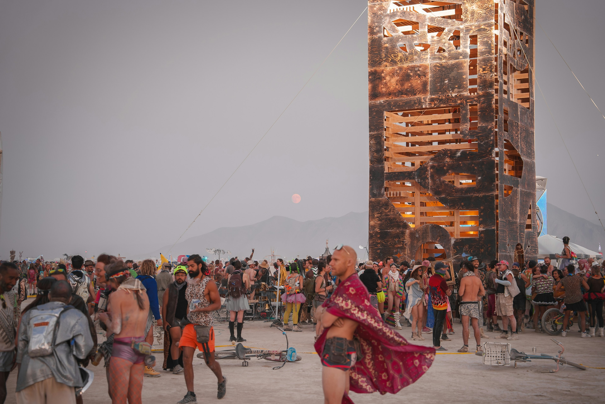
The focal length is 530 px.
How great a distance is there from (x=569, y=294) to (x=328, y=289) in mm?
6015

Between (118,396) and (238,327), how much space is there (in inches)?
275

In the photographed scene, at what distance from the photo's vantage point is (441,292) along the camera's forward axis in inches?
411

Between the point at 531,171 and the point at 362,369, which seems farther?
the point at 531,171

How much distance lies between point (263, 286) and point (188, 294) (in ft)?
36.5

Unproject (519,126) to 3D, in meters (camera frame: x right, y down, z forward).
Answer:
(9.09, -3.18, 22.11)

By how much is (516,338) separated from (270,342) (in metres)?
5.87

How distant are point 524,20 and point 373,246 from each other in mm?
12039

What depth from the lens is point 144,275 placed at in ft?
28.2

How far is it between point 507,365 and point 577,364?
117cm

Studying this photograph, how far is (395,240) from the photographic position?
20.9 meters

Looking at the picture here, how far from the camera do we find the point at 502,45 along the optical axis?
21141mm

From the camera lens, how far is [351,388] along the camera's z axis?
4.89 meters

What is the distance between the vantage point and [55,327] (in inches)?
181

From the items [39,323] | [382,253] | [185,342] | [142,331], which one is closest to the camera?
[39,323]

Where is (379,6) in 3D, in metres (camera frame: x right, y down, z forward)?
(3.23, -8.24, 22.12)

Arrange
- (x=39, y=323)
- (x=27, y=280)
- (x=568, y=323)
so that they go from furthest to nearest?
(x=27, y=280)
(x=568, y=323)
(x=39, y=323)

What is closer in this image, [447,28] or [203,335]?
[203,335]

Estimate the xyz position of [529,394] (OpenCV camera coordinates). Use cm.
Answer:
(312, 265, 723)

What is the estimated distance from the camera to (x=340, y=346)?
4.64m

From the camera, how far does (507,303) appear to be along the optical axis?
12.8 meters

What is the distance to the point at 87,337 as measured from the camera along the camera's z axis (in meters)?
4.75

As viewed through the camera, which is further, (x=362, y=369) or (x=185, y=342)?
(x=185, y=342)
